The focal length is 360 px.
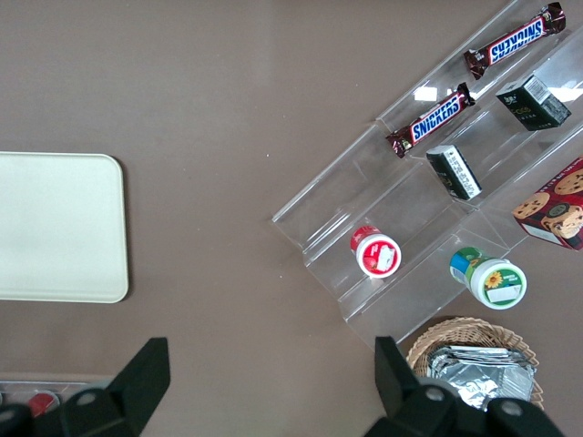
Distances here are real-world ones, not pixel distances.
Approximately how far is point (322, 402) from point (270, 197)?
1.288 ft

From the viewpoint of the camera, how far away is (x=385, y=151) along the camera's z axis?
1.924 ft

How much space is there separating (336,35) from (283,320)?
1.581 feet

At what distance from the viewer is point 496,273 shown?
0.373m

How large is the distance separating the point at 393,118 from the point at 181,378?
59.0cm

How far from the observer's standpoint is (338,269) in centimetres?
61.0

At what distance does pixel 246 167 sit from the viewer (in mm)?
599

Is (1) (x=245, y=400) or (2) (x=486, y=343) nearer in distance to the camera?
(2) (x=486, y=343)

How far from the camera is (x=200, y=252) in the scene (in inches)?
24.63

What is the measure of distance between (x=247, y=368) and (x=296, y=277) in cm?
19.8

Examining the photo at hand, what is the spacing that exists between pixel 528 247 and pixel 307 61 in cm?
47.7

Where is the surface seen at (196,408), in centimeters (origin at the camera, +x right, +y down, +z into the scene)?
(-18.8, 36.0, 67.9)

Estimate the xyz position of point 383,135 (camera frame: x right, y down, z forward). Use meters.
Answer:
(0.139, -0.130, 0.580)

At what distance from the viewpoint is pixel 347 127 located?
0.584 meters

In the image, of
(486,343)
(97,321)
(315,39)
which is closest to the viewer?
(315,39)

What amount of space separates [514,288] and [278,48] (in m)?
0.462

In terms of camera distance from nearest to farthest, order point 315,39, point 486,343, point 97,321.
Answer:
point 315,39
point 486,343
point 97,321

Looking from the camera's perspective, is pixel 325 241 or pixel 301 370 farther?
pixel 301 370

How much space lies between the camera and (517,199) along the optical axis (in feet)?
1.894

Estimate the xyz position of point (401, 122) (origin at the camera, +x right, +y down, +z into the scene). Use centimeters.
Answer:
(16.5, -14.8, 57.4)

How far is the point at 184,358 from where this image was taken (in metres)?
0.661

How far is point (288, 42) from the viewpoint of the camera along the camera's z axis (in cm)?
56.4

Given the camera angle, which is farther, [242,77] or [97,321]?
[97,321]
